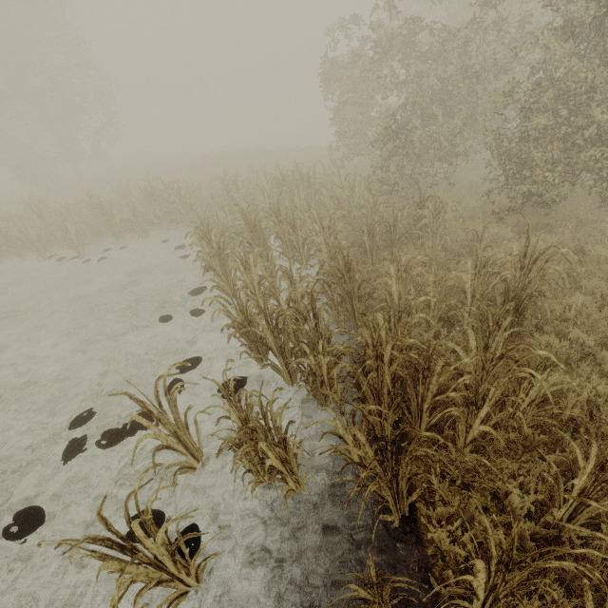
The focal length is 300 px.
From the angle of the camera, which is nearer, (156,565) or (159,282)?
(156,565)

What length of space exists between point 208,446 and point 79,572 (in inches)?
76.2

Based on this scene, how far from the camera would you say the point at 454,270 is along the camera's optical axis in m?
6.95

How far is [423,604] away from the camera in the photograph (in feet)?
9.23

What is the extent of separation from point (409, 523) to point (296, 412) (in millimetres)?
2100

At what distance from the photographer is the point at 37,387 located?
21.5ft

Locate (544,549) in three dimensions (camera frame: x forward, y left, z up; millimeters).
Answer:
(1772, -1404, -1432)

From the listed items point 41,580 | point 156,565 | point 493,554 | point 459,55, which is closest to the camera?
point 493,554

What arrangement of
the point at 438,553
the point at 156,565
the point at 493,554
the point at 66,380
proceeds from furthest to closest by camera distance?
1. the point at 66,380
2. the point at 438,553
3. the point at 156,565
4. the point at 493,554

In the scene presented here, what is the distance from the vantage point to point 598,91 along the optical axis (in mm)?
6211

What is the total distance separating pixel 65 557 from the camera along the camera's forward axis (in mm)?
3863

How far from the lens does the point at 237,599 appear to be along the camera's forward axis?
317 cm

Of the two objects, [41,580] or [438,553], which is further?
[41,580]

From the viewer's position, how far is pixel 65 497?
4.49 meters

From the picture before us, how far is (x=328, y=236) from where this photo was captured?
6.74 meters

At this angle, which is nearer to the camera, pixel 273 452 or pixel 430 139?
pixel 273 452

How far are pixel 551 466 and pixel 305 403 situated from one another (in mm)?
3169

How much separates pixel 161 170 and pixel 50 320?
2183 centimetres

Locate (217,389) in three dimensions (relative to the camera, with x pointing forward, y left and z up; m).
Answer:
(5.67, 1.62, -1.60)

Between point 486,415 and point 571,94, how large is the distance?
7.10m

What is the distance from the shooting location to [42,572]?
3.76 metres

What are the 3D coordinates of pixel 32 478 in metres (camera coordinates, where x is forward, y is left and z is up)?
(4.82, 4.30, -2.77)

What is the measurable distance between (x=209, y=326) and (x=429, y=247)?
18.7ft
